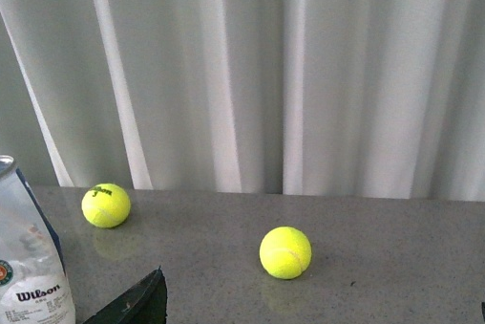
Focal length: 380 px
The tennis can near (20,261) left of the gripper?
yes

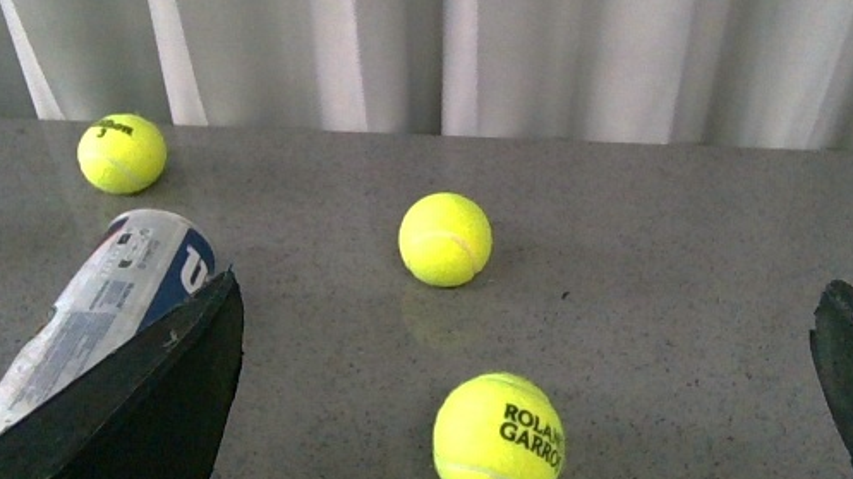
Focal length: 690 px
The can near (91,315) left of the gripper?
yes

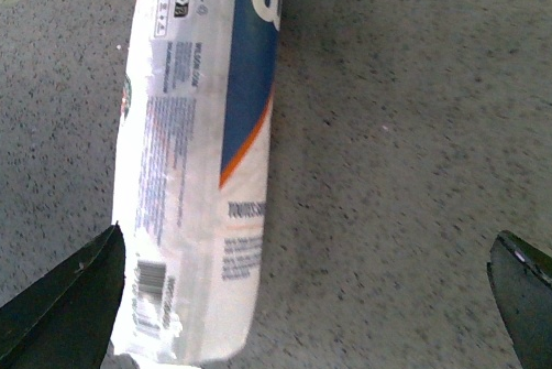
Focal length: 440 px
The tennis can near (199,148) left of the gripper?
yes

